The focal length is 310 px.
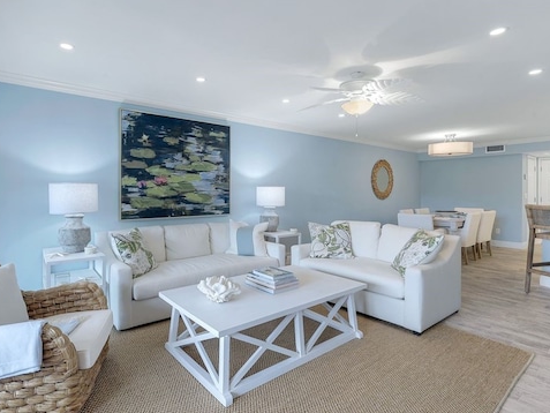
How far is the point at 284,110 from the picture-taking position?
14.0 ft

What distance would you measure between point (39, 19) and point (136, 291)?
2.13 meters

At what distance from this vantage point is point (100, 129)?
3.25 metres

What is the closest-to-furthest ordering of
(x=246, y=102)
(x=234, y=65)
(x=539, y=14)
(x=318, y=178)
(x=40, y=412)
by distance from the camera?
1. (x=40, y=412)
2. (x=539, y=14)
3. (x=234, y=65)
4. (x=246, y=102)
5. (x=318, y=178)

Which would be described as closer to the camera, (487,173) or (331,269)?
(331,269)

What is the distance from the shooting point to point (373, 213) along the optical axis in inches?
286

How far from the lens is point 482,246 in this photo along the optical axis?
6976mm

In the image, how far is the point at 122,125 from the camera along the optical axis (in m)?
3.38

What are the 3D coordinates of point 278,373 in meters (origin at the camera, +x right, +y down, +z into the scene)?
(0.01, 1.07, 2.05)

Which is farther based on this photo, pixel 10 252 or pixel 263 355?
pixel 10 252

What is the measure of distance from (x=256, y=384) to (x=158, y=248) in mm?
1915

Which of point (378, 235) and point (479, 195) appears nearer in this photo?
point (378, 235)

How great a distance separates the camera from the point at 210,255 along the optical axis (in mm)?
3653

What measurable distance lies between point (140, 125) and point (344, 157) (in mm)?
4161

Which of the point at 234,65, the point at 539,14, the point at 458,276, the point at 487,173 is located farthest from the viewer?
the point at 487,173

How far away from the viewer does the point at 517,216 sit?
728 centimetres

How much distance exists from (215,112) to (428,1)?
2856 millimetres

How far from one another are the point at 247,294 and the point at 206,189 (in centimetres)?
219

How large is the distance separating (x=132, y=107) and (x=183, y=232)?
1.60m

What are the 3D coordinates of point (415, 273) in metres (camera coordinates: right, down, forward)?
(1.13, 0.55, 2.71)

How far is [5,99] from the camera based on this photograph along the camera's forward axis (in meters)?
2.66

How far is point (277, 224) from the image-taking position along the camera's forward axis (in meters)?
4.55

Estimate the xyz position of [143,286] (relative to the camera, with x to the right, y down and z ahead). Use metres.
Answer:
(-1.14, 0.69, 2.59)
